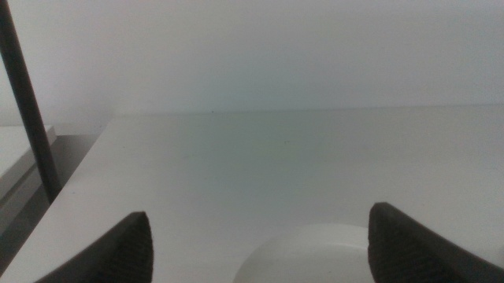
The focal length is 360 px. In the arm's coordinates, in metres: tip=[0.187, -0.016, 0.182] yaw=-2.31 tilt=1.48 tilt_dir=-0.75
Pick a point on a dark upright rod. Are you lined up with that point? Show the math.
Dark upright rod: at (28, 102)
Where the gripper would land if lowered vertically: below the image
Offset right in the image ≈ -0.259 m
Offset up in the image ≈ 0.304 m
Image right, in the arm's axes = (cos(yaw), sin(yaw)) = (cos(-2.31), sin(-2.31)) = (-0.674, -0.739)
Image up, in the arm's axes = (-sin(yaw), cos(yaw)) = (0.739, -0.674)
Move = offset right × image right + offset up × image up = -0.259 × (-0.674, -0.739) + 0.304 × (0.739, -0.674) = (0.399, -0.013) m
Goal = tip + move = (0.187, -0.016) + (0.399, -0.013) = (0.586, -0.029) m
Distance to move = √(0.399² + (-0.013)²) = 0.399 m
Lined up (within 0.02 m)? 0.399 ≥ 0.02, so no
